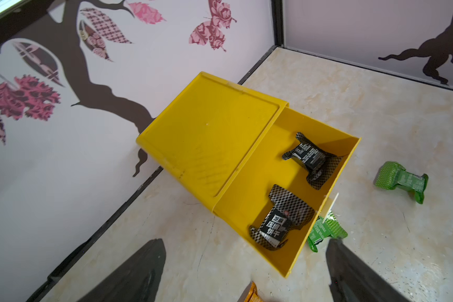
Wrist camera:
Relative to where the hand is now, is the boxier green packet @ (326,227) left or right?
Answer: Right
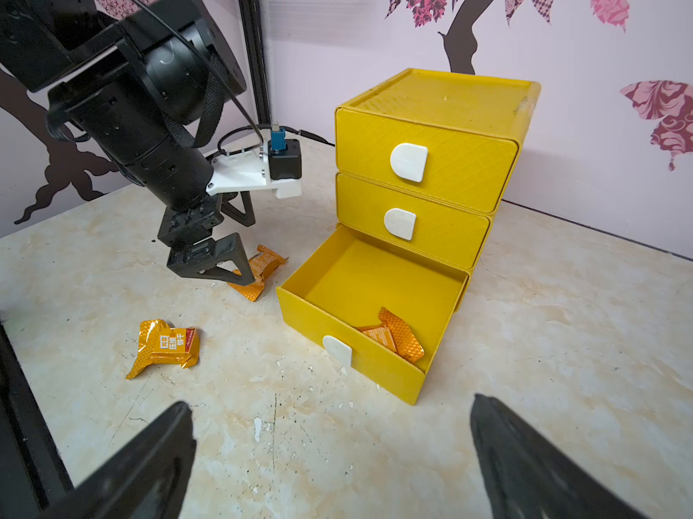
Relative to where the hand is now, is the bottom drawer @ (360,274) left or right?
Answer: Right
